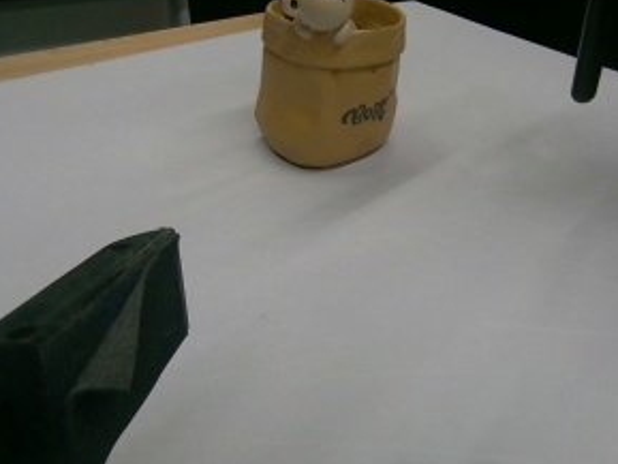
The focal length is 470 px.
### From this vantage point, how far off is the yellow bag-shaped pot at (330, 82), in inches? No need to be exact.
9 inches

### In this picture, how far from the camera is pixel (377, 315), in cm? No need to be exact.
19 centimetres

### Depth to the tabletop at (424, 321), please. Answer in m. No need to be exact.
0.19 metres

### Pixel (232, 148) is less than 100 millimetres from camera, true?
no

